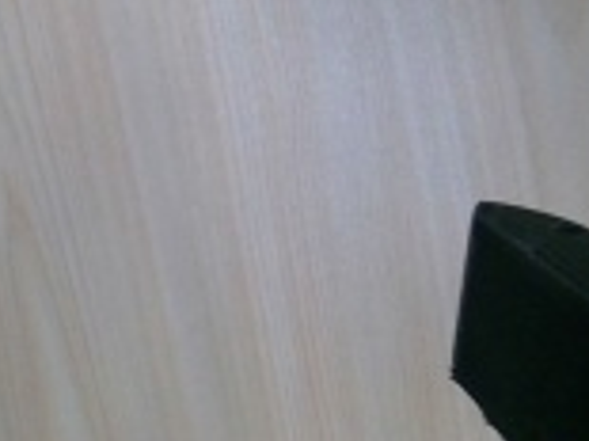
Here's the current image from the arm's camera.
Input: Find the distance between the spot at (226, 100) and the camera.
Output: I'd say 24.8 centimetres.
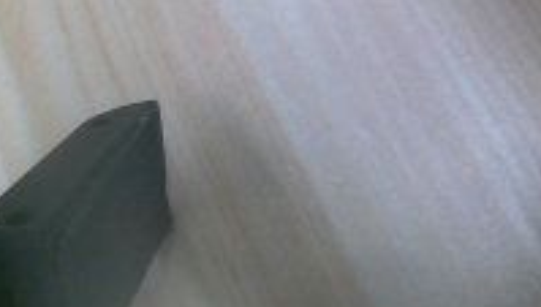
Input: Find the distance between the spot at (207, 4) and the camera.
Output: I'd say 11.4 centimetres.
